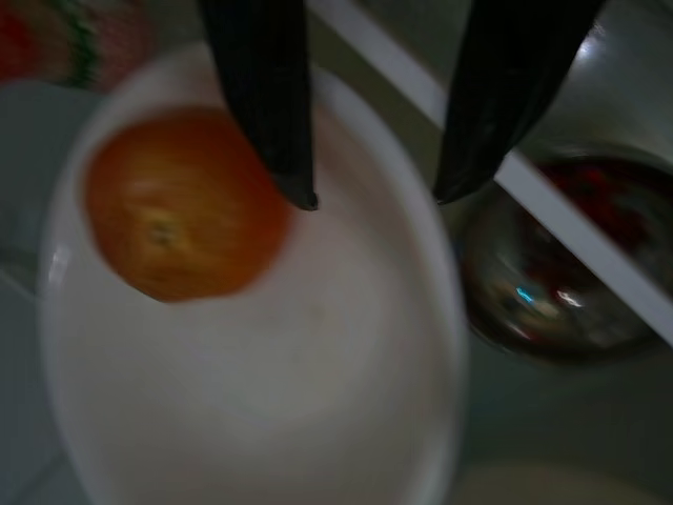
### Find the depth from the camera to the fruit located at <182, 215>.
It's roughly 4.8 in from the lens.

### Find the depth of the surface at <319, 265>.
It's roughly 5.9 in from the lens.

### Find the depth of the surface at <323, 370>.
It's roughly 6.4 in from the lens.

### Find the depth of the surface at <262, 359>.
It's roughly 7.0 in from the lens.

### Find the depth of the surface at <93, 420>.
It's roughly 6.9 in from the lens.

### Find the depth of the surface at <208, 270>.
It's roughly 4.9 in from the lens.

